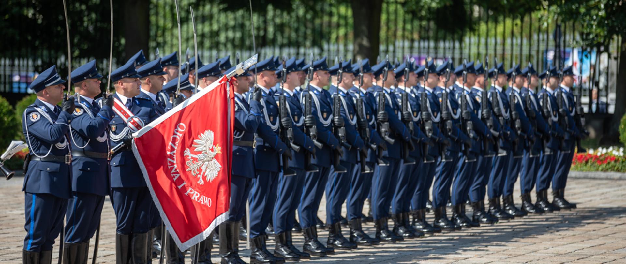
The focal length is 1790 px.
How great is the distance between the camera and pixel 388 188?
1970cm

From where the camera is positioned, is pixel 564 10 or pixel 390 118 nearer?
pixel 390 118

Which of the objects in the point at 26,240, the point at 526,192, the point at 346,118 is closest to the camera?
the point at 26,240

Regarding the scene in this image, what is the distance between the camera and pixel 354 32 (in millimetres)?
38594

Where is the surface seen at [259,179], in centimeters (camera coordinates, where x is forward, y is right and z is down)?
(1636, -49, 43)

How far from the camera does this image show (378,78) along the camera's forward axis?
799 inches

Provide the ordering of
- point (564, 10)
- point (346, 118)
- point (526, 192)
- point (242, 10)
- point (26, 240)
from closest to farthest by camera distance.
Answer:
point (26, 240), point (346, 118), point (526, 192), point (564, 10), point (242, 10)

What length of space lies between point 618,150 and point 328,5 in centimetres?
1713

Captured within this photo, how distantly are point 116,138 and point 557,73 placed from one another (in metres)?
12.7

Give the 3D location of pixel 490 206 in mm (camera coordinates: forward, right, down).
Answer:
(23219, 2304, 961)

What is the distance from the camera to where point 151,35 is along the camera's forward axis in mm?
53156

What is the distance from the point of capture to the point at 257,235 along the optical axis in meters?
16.3

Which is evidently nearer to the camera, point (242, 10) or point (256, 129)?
point (256, 129)

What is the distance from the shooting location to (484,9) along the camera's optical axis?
40.7 meters

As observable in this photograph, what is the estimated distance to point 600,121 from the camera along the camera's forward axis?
41.7m

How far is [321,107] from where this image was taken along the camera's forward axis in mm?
17875

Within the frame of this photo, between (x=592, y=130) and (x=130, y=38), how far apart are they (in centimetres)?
1130

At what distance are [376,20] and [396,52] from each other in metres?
17.6

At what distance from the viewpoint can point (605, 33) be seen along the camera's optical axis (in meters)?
34.6

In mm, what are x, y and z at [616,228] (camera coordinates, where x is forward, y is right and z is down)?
(21141, 3583, 1140)

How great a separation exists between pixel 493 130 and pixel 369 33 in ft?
52.0

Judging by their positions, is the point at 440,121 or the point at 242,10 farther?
the point at 242,10

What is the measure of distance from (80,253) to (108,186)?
0.54 metres
